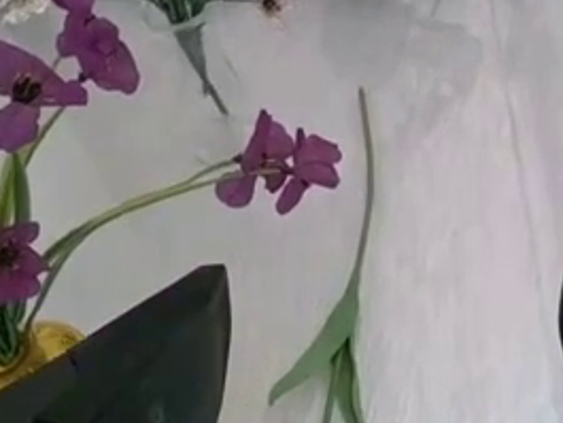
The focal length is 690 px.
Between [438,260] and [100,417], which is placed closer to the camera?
[100,417]

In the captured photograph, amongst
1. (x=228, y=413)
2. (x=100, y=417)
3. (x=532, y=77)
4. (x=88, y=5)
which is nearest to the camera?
(x=100, y=417)

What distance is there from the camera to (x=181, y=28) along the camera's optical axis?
0.434 m

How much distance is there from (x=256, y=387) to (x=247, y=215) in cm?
12.9

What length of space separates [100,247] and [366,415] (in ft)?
0.750

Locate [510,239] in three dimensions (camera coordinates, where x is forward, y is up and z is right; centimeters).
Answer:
(46.6, -1.9, 15.9)

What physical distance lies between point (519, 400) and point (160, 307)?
0.370m

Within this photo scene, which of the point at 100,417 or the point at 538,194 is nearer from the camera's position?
the point at 100,417

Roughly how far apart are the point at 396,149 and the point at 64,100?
34.9 centimetres

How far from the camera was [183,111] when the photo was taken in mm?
577

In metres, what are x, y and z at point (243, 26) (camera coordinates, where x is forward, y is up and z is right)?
(0.623, 0.168, -0.034)

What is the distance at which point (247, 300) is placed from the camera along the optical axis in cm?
47.3

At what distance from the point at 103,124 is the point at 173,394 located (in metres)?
0.528

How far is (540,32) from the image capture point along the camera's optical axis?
0.566 metres

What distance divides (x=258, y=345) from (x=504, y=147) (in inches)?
9.18

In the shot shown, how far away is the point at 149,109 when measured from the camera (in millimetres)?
583

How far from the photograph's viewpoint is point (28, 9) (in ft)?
0.863

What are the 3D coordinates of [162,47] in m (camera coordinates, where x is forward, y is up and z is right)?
(0.624, 0.148, -0.106)

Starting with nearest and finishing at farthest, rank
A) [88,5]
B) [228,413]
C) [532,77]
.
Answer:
1. [88,5]
2. [228,413]
3. [532,77]

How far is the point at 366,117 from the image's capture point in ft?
1.782

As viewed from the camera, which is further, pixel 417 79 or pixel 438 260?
pixel 417 79

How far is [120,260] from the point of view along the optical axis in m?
0.507

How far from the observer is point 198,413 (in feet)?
0.295
